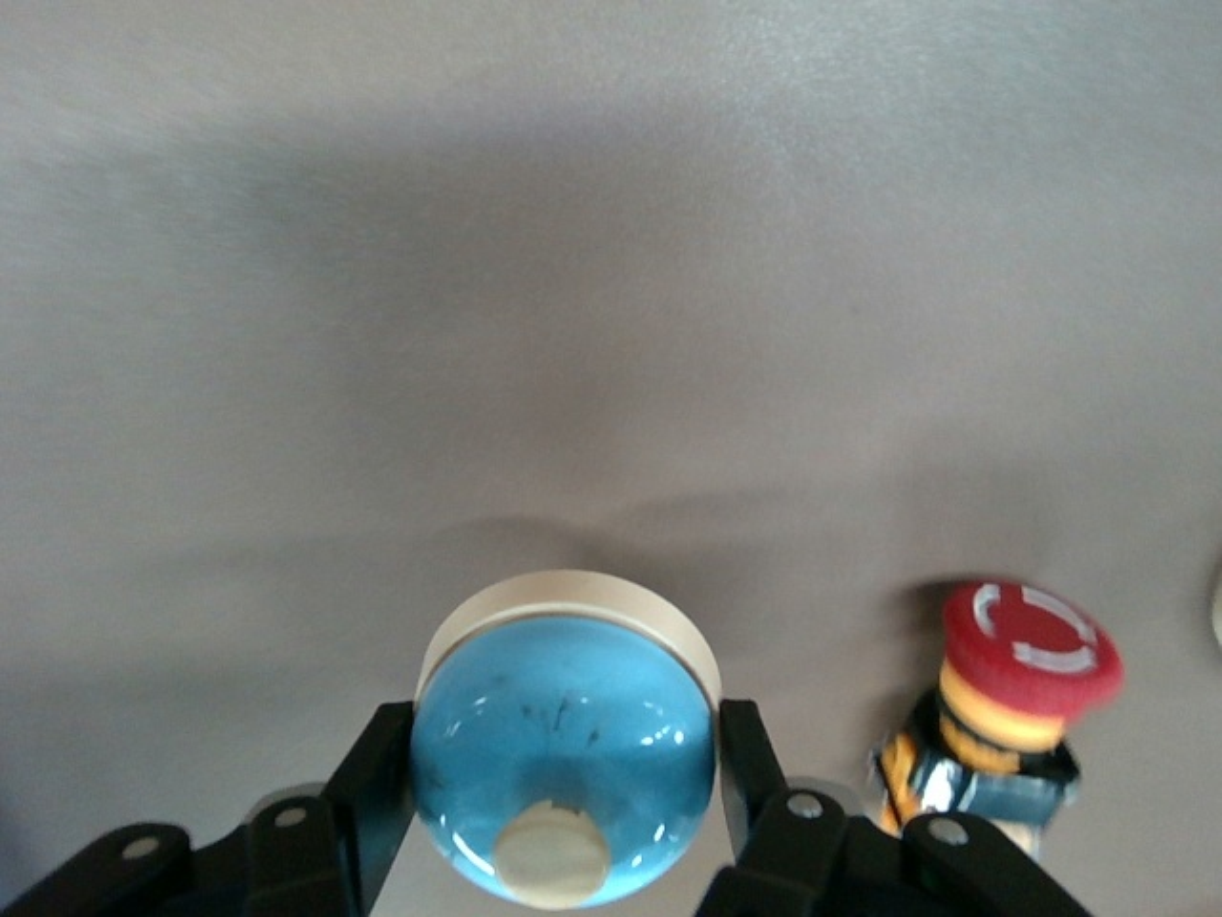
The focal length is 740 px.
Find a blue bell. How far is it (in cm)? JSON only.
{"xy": [566, 736], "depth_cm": 12.2}
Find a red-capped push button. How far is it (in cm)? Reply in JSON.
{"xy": [1011, 700], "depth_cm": 16.3}
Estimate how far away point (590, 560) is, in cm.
18.8
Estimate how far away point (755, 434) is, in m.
0.173
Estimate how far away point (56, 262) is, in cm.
16.1
